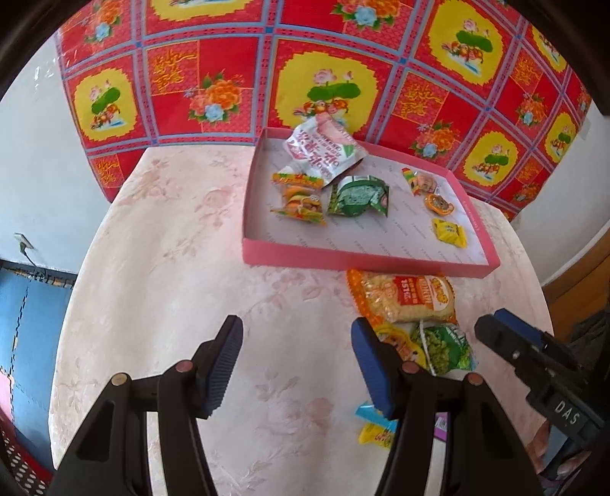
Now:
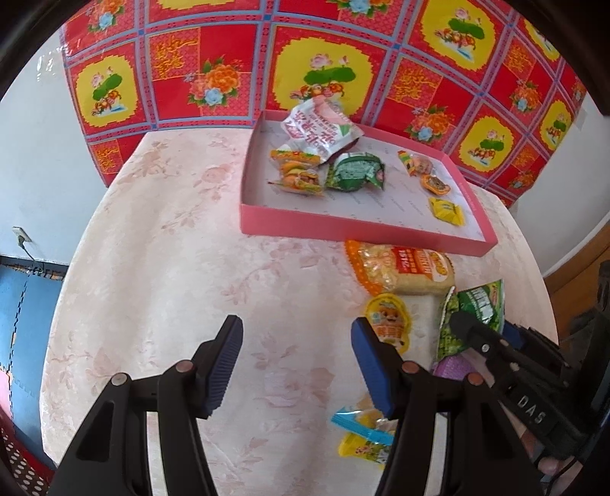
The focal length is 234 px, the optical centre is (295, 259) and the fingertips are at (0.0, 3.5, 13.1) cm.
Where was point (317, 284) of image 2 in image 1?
[319, 317]
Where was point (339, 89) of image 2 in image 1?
[344, 105]
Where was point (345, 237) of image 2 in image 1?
[347, 267]
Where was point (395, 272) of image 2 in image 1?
[397, 305]
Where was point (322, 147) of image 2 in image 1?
[325, 169]
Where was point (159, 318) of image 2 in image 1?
[163, 350]
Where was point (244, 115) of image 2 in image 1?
[246, 132]
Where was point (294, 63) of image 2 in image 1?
[297, 79]
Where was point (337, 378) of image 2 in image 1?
[336, 407]
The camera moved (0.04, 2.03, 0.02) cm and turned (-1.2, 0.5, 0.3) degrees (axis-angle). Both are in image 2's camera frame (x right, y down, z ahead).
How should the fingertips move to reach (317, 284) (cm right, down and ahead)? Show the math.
In image 1: (319, 317)
Lens distortion: small
Without the rotation = (319, 317) rotated by (1.2, -0.5, -0.3) degrees = (317, 312)
Parallax in y = 312 − 284 = 28 px
Pixels from centre = 312 − 259 = 53 px
Depth = (focal length × move down − pixels from centre × move ahead) / parallax = (234 × 2.03 − 53 × 0.02) / 28 = (475.02 − 1.06) / 28 = 473.96 / 28 = 16.9 cm
Right of the camera = (x − centre x) × depth / focal length = (317 − 295) × 16.9 / 234 = 1.6 cm
Down from the camera = (y − centre y) × depth / focal length = (284 − 259) × 16.9 / 234 = 1.8 cm
Offset = (right, down, depth) − fingertips = (1.6, 1.8, 16.9) − (0.0, 3.5, 13.1) = (1.6, -1.7, 3.8) cm
Between the fingers? no
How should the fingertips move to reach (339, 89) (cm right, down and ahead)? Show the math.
In image 1: (344, 105)
Lens distortion: too large to triangulate
Estimated depth ≈ 22.6 cm
Right of the camera ≈ 5.4 cm
Down from the camera ≈ -20.8 cm
Offset = (right, down, depth) − fingertips = (5.4, -20.8, 22.6) − (0.0, 3.5, 13.1) = (5.4, -24.3, 9.5) cm
Between the fingers? no
